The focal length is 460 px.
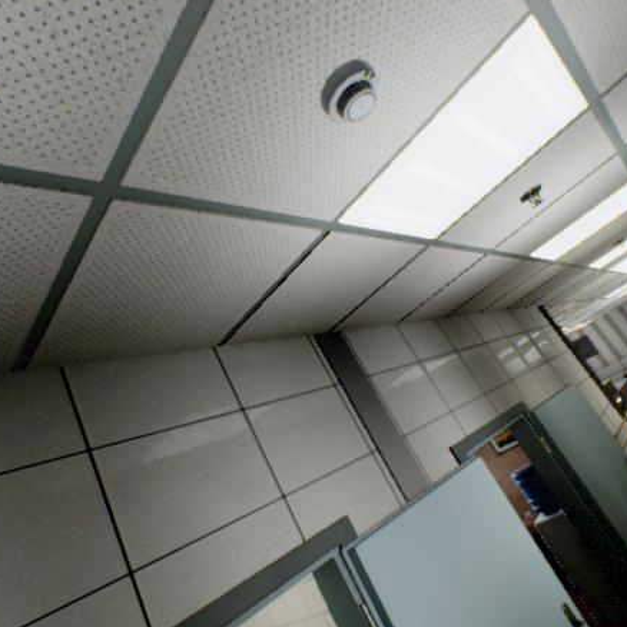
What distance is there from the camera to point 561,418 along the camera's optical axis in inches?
196

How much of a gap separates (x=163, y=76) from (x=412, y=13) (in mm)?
682

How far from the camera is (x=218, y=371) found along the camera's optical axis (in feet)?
8.04

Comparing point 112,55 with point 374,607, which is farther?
point 374,607

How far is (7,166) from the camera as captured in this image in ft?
3.45

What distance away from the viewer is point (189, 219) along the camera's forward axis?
59.3 inches

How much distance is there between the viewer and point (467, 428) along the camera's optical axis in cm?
383

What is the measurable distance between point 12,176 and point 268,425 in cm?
172

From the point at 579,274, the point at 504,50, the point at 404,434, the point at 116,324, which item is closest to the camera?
the point at 504,50

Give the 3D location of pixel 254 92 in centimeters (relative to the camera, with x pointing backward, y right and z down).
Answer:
(-121, -16, -57)

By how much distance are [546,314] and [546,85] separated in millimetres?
6655

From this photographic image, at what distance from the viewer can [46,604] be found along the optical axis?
1.40 meters

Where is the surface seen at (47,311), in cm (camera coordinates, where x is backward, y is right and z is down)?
(-156, -92, -1)

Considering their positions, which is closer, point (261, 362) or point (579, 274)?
point (261, 362)

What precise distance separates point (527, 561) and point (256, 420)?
1988mm

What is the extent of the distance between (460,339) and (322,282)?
2.82 meters

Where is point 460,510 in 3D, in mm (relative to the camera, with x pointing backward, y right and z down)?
(-2795, 900, 1214)

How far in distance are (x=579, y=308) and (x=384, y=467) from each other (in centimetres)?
1152

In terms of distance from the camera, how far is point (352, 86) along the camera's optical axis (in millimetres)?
1287

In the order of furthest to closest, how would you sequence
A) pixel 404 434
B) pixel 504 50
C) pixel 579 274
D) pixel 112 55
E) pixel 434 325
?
pixel 579 274
pixel 434 325
pixel 404 434
pixel 504 50
pixel 112 55

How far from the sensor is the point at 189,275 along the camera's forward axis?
5.85 feet

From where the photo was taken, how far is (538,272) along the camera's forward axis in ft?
17.2

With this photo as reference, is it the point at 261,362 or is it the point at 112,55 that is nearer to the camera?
the point at 112,55
